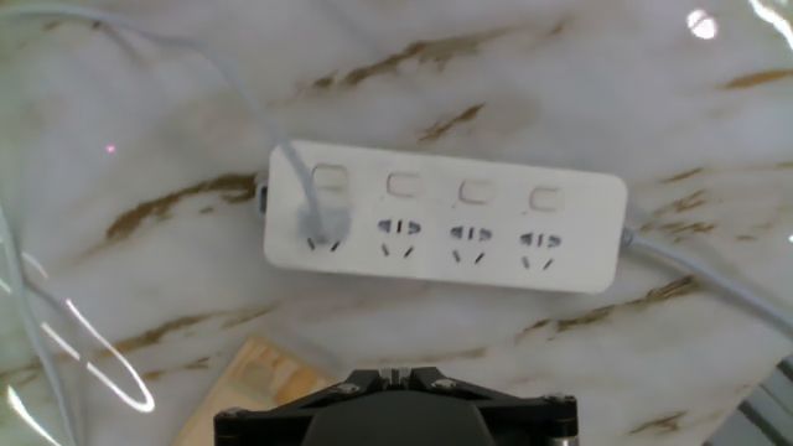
**Question:** Could you tell me how long the socket is in the real world?
**Answer:** ~20.8 cm

**Question:** Determine whether the socket is wider than 15 cm.
**Answer:** No

**Question:** How distant is the socket located at (447, 233) from the white plug located at (312, 231)?
**Answer:** ~7.8 cm

